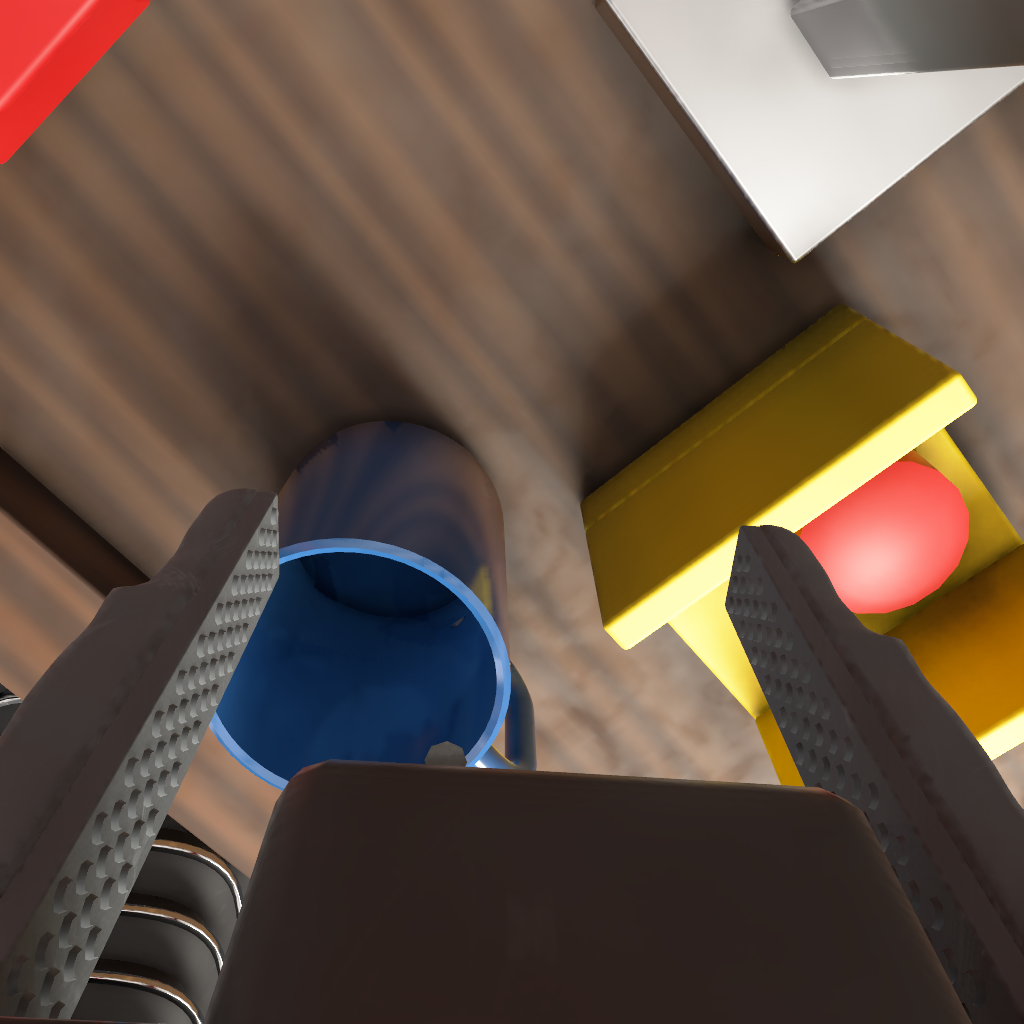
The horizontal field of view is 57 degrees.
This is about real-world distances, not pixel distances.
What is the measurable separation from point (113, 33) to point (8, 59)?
0.094ft

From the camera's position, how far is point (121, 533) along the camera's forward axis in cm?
36.8

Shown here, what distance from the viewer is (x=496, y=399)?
13.67 inches

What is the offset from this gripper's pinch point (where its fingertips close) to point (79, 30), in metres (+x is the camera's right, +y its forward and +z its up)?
(-0.097, 0.044, 0.116)

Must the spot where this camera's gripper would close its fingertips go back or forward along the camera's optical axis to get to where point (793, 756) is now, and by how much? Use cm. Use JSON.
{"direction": "back", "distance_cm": 3.8}

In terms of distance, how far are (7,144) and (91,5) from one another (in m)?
0.05

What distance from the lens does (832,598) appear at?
0.14 m

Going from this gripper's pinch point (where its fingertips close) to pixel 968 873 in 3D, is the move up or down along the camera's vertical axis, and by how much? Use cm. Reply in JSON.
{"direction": "down", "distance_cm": 2.8}

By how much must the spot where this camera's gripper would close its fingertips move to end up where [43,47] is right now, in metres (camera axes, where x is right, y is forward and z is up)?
(-0.104, 0.042, 0.111)

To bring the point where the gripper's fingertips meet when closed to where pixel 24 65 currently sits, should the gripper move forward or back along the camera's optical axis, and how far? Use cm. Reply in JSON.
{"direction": "forward", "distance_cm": 4.3}

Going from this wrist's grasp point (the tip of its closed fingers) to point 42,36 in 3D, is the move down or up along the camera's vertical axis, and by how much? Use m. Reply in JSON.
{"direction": "up", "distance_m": 0.113}

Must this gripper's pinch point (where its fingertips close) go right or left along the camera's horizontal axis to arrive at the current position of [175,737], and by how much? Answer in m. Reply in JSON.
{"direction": "left", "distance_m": 0.039}

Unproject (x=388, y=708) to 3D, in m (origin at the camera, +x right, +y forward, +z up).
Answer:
(-0.042, 0.322, -0.067)

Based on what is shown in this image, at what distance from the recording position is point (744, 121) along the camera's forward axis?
28.2 cm

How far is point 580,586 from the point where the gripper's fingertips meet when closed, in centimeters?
21.3

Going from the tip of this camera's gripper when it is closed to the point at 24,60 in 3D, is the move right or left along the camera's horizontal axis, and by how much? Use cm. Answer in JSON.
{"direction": "left", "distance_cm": 10.9}

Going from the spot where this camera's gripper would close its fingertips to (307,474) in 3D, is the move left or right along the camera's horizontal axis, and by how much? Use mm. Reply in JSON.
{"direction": "left", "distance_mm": 67}

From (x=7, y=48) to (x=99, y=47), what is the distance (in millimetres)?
25

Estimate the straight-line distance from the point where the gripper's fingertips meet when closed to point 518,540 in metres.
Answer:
0.20

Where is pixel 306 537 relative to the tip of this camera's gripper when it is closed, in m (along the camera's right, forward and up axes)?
(-0.054, 0.083, 0.000)
